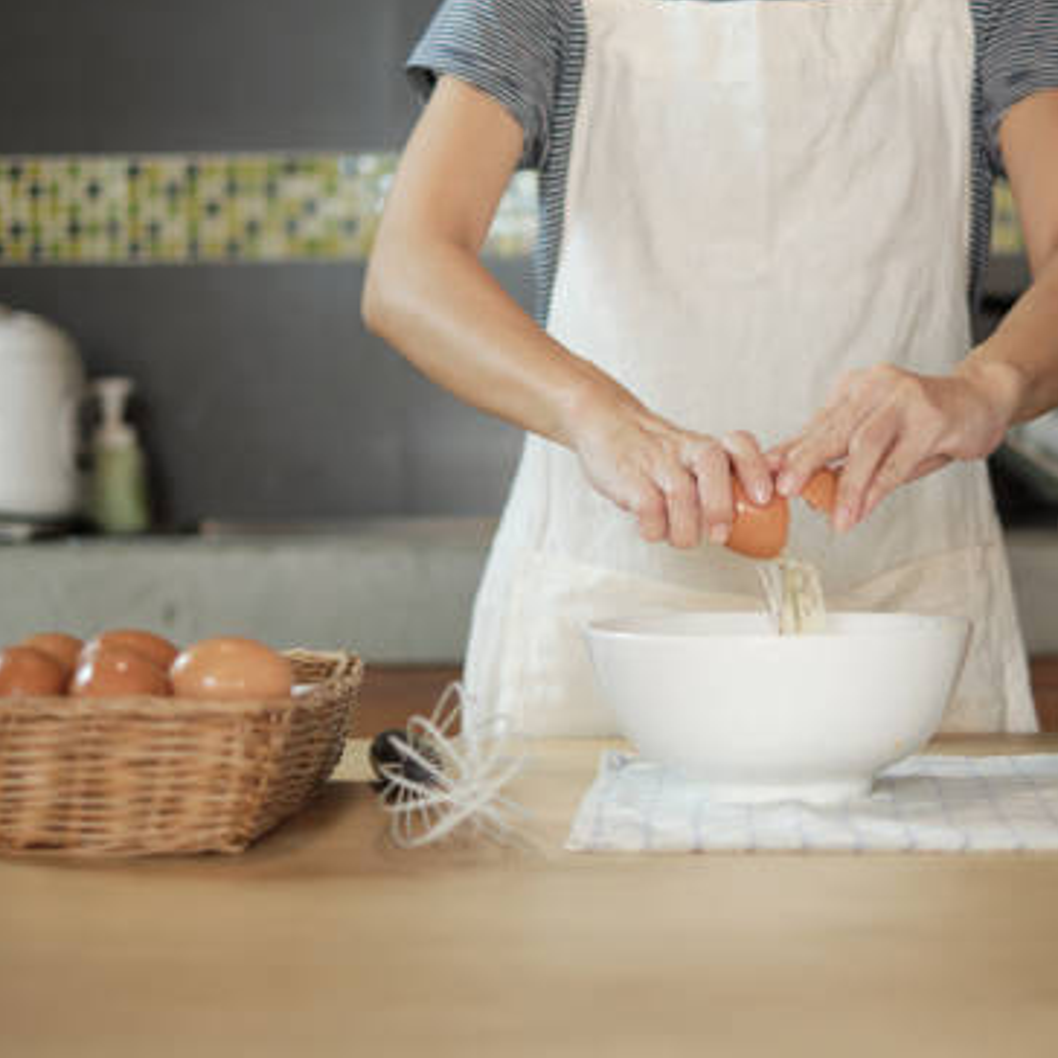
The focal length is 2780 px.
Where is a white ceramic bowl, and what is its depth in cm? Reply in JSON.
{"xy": [780, 696], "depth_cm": 145.3}
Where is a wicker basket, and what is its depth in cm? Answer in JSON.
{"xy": [146, 765], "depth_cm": 141.5}
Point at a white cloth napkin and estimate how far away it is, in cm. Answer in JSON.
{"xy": [995, 809], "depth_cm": 148.4}
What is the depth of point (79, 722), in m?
1.406
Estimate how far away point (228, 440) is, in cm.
290.1
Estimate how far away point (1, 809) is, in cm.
141.6
